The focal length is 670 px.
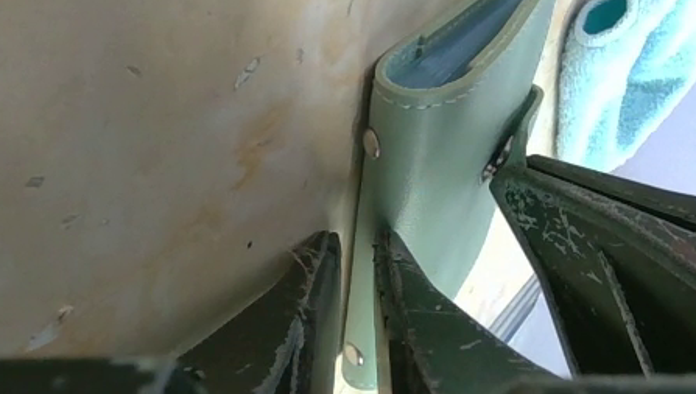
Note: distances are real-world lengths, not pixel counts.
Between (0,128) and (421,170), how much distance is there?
3.56 inches

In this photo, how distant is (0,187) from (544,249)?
0.442ft

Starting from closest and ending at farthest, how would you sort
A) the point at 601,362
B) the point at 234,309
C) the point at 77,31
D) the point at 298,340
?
the point at 77,31 → the point at 298,340 → the point at 234,309 → the point at 601,362

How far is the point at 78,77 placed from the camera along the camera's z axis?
0.235ft

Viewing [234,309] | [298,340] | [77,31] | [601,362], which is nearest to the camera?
[77,31]

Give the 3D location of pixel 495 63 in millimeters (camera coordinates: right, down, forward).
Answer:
(31, -28, 138)

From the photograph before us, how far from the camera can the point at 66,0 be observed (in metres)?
0.07

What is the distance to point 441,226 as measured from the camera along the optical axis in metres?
0.17

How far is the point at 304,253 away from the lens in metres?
0.13

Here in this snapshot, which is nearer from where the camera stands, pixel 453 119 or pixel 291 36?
pixel 291 36

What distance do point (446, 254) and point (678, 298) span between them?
6.6 cm

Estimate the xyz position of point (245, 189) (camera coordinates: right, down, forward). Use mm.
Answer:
(-17, -1, 112)

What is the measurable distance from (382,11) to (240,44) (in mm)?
41

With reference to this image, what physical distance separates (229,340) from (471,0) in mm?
100

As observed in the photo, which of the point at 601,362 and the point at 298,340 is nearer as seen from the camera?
the point at 298,340

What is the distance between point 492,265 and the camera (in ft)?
1.19

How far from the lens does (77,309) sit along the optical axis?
0.09 metres

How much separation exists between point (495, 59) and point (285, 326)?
0.07 m

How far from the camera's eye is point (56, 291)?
0.08 m

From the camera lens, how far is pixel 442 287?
8.11 inches

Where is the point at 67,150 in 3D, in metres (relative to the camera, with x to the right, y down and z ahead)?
(-0.031, -0.005, 0.075)

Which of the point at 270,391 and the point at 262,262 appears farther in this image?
the point at 262,262

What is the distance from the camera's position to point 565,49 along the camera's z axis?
275 mm
